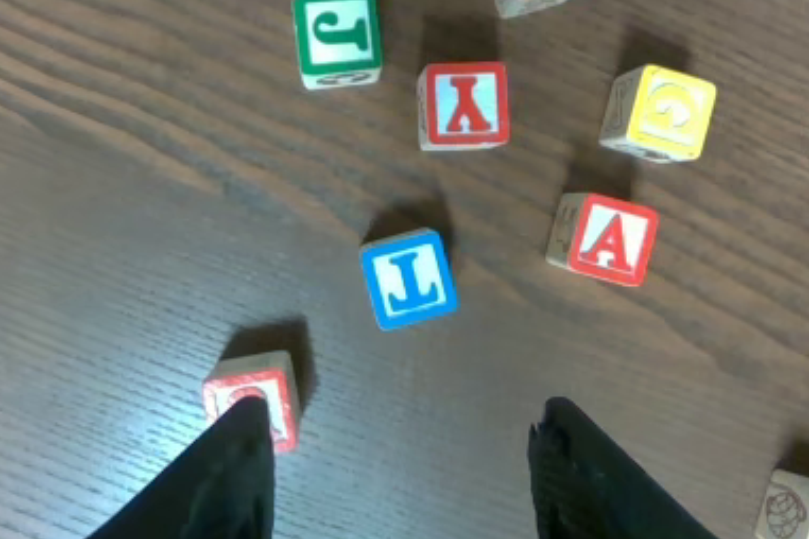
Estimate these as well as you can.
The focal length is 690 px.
Would sliding the yellow block at (x=674, y=100) rightward in the image start closing the horizontal gap to the green-lettered block at (x=334, y=13)?
=> no
To find the green-lettered block at (x=334, y=13) in the image after spotting the yellow block at (x=674, y=100), should I look right or left?
=> left
